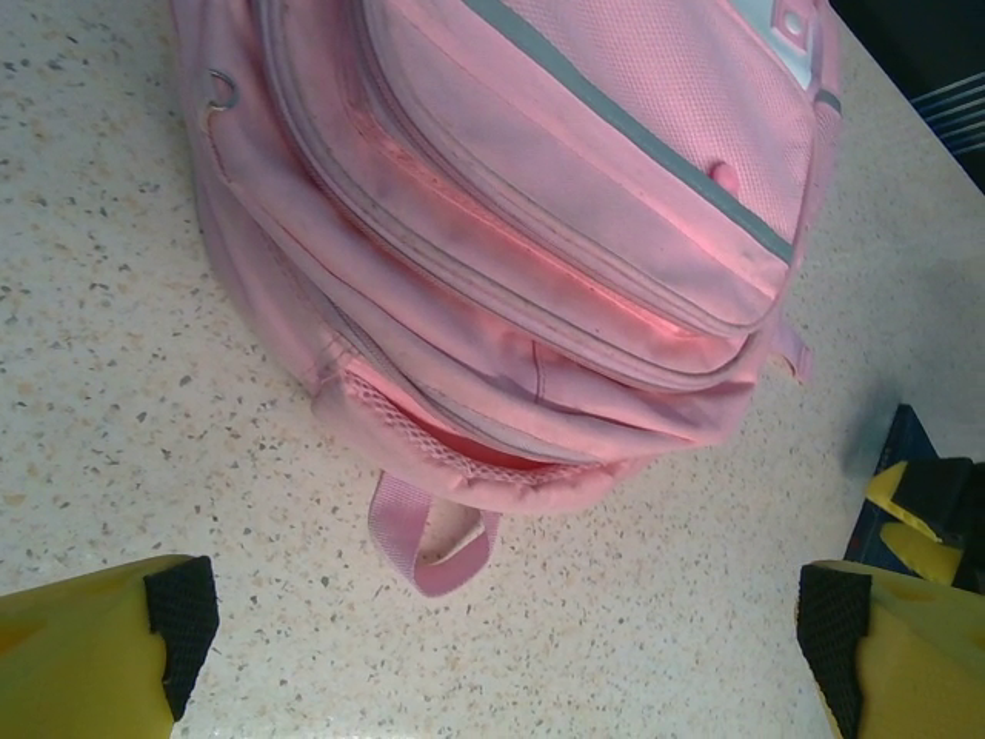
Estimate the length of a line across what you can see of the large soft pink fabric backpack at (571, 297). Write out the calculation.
True size ~ 23.9 cm
Endpoints: (234, 297), (782, 297)
Size in pixels = 782 - 234 = 548 px
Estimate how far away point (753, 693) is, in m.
0.404
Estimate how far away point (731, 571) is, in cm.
39.5
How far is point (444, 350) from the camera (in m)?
0.195
